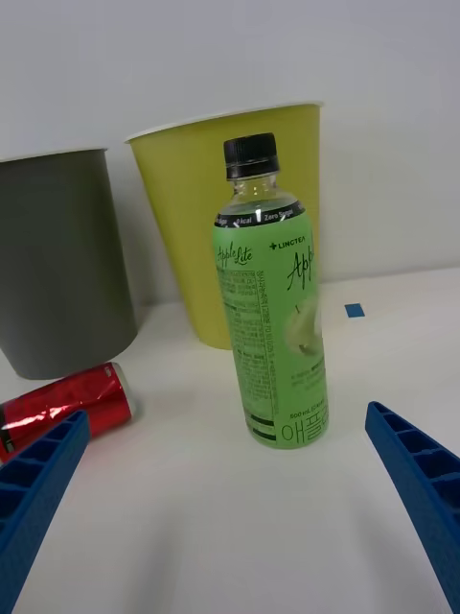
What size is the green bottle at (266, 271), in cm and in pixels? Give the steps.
Actual size ≈ 20.4 cm
Opposite edges: (250, 136), (287, 447)
Apparent size = √((287 - 250)² + (447 - 136)²) = 313 px
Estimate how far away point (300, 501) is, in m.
0.229
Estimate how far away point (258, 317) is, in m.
0.226
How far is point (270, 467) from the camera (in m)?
0.256
